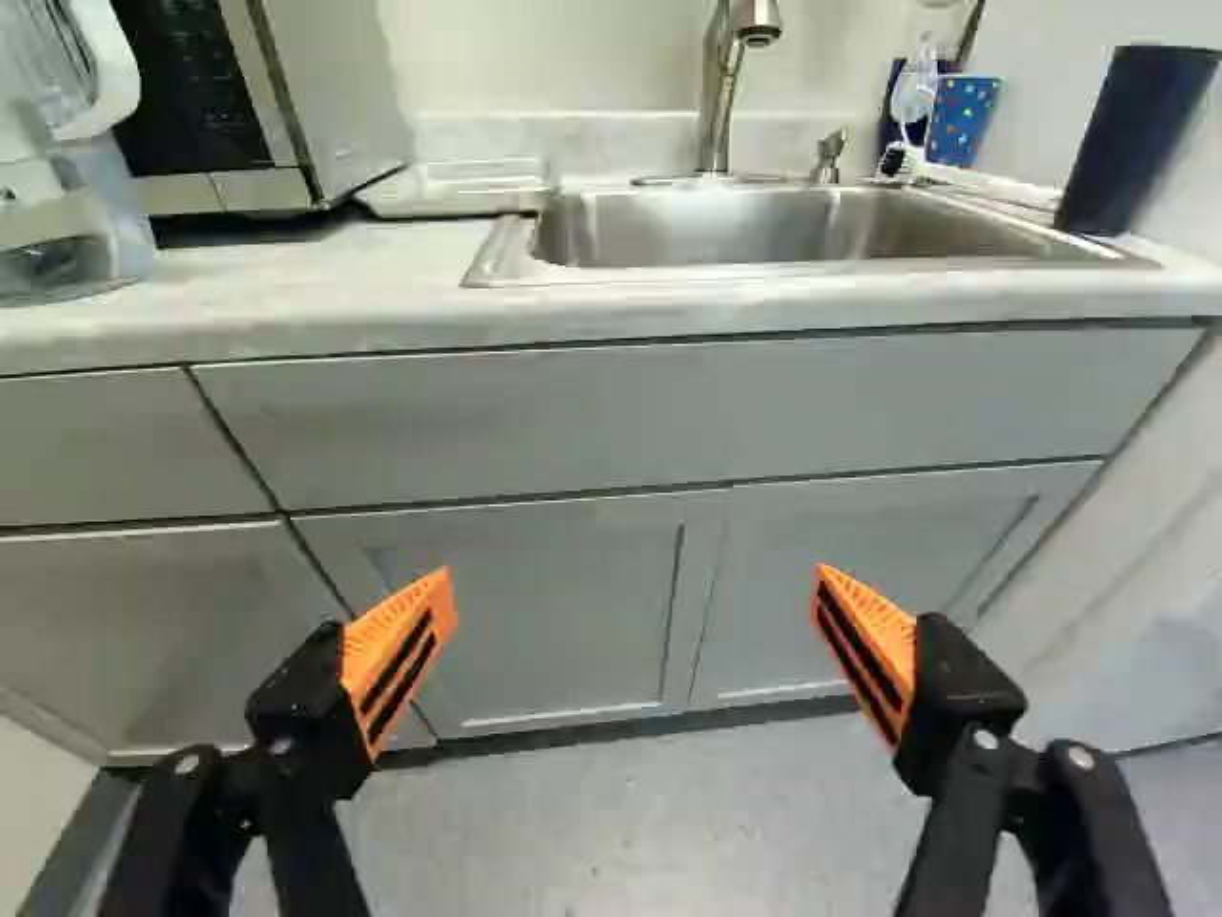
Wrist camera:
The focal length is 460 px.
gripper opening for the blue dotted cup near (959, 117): 8.2 centimeters.
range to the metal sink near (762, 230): 75.0 centimeters.
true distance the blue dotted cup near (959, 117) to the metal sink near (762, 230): 31.2 centimeters.
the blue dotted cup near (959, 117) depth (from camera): 66.0 centimeters.
